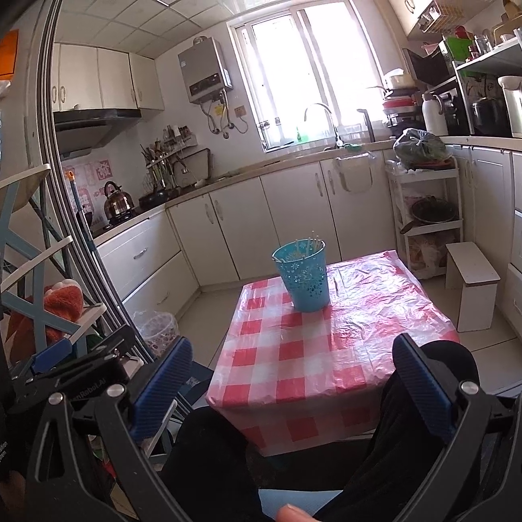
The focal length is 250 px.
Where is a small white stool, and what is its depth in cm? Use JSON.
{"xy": [470, 272], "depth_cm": 80.7}
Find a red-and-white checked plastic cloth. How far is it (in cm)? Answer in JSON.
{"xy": [298, 381], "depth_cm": 43.1}
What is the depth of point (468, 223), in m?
1.022
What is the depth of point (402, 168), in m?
1.045
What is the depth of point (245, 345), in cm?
56.8
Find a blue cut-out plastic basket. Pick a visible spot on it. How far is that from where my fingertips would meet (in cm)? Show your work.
Where the fingertips would meet: at (294, 336), depth ≈ 12.9 cm
Blue cut-out plastic basket: at (300, 262), depth ≈ 55.7 cm
Forward = object depth − fingertip depth = 55.7 − 12.9 = 42.8 cm
Right of the fingertips ≈ 1.7 cm
Down from the fingertips ≈ -5.2 cm
Distance = √(forward² + right² + down²) = √(42.8² + 1.7² + (-5.2)²) = 43.1 cm
